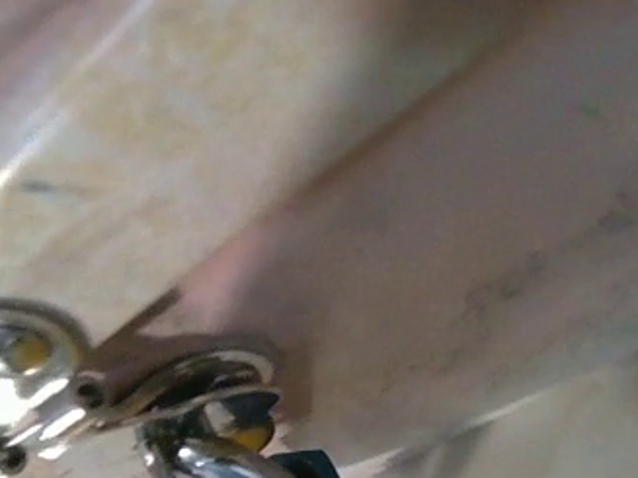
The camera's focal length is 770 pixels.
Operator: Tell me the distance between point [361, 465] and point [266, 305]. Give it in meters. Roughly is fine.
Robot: 0.05 m.
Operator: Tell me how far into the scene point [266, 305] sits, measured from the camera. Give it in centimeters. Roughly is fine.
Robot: 7 cm.
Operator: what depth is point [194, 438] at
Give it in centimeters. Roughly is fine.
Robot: 7 cm.
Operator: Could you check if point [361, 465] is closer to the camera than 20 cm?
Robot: Yes.
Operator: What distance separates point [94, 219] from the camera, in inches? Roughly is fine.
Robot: 2 in.
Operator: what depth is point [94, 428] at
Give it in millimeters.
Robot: 70 mm.
